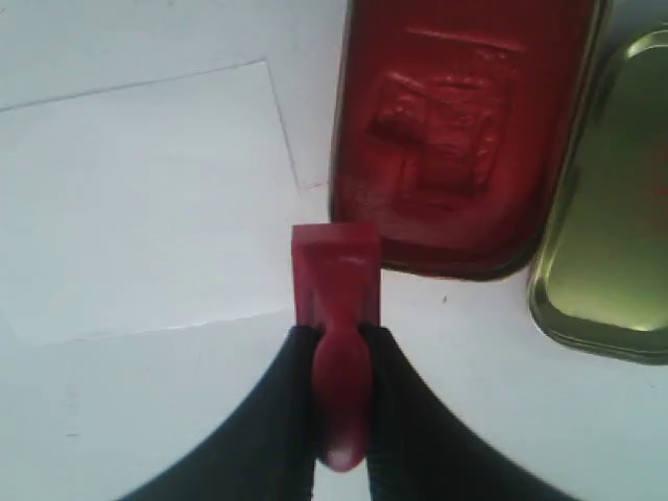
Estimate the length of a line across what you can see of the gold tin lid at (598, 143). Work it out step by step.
Physical span ≈ 13.6 cm
Edges: (598, 25), (598, 354)
Apparent span = 354 - 25 = 329 px
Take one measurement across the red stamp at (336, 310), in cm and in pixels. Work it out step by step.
Physical span ≈ 5.1 cm
Edges: (336, 223), (336, 471)
Apparent span = 471 - 223 = 248 px
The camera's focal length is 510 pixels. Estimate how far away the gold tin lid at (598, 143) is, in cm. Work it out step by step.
Depth = focal length × physical span / apparent span = 510 × 13.6 / 329 = 21.1 cm
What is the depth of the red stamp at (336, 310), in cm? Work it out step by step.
Depth = focal length × physical span / apparent span = 510 × 5.1 / 248 = 10.5 cm
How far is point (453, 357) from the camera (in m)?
0.23
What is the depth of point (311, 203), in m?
0.21
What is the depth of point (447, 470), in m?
0.07
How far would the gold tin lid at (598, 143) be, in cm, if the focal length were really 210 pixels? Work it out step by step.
Depth = focal length × physical span / apparent span = 210 × 13.6 / 329 = 8.7 cm
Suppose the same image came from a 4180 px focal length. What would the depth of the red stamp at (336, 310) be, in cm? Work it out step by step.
Depth = focal length × physical span / apparent span = 4180 × 5.1 / 248 = 86.0 cm
